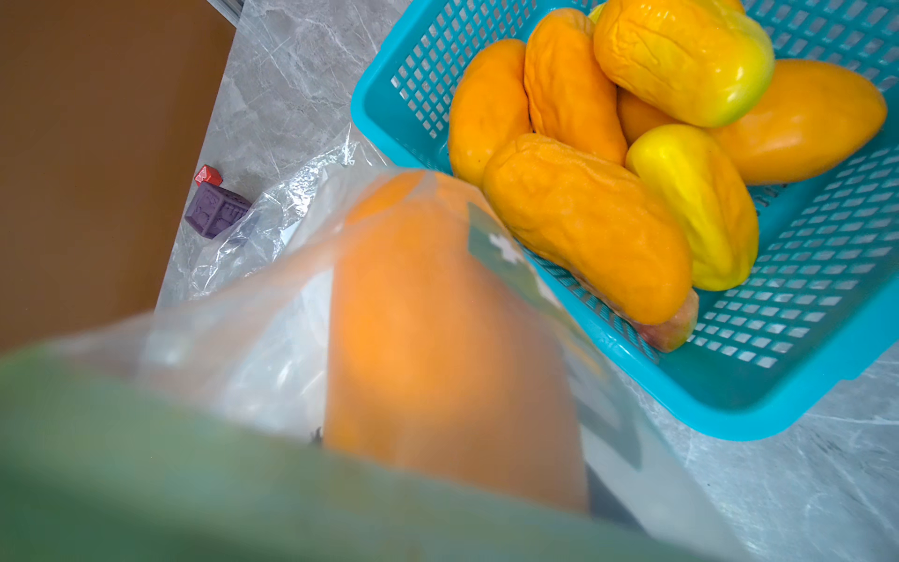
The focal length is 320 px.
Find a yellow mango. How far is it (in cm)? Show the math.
Pixel: (679, 160)
Opposite edges: (658, 127), (744, 279)
Apparent size = √((744 − 658)² + (279 − 127)²) = 175 px
True size ≈ 11.6 cm
Depth = focal length × true size ÷ apparent size = 320 × 11.6 ÷ 175 = 21.2 cm
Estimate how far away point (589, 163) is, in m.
0.20
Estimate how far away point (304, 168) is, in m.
0.42
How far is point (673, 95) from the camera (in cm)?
19.8
